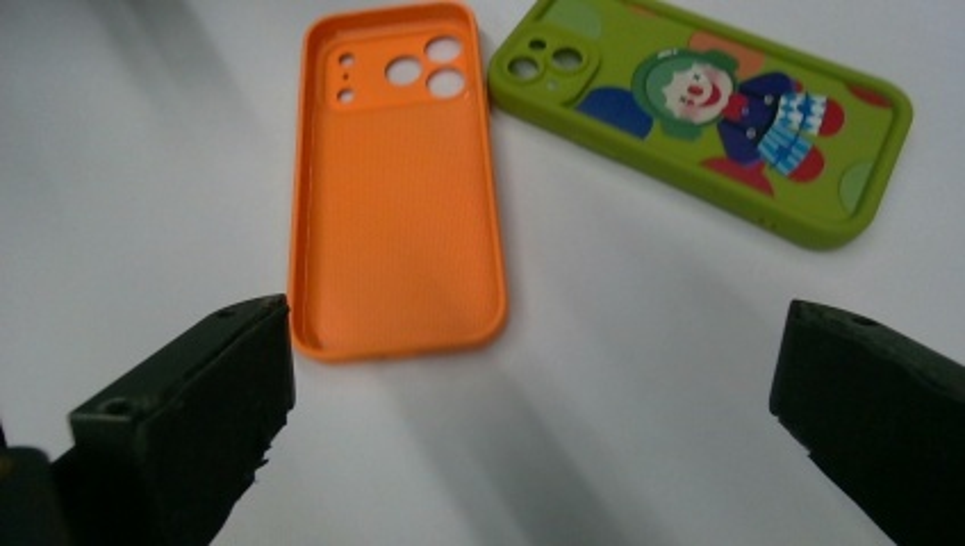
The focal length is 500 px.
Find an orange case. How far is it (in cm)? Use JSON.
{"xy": [397, 285], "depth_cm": 17.9}
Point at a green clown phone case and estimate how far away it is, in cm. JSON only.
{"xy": [765, 128], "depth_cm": 18.3}
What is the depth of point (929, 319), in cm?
16.2
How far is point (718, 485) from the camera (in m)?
0.15
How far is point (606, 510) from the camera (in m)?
0.15
